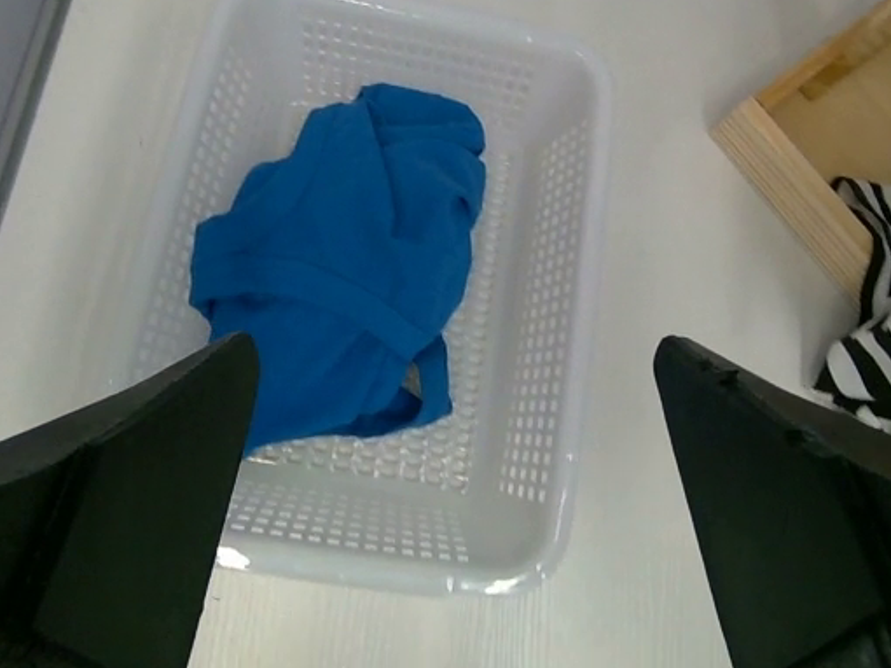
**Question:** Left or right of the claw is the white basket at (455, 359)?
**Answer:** Left

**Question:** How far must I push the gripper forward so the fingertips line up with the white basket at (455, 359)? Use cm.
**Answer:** Around 18.2 centimetres

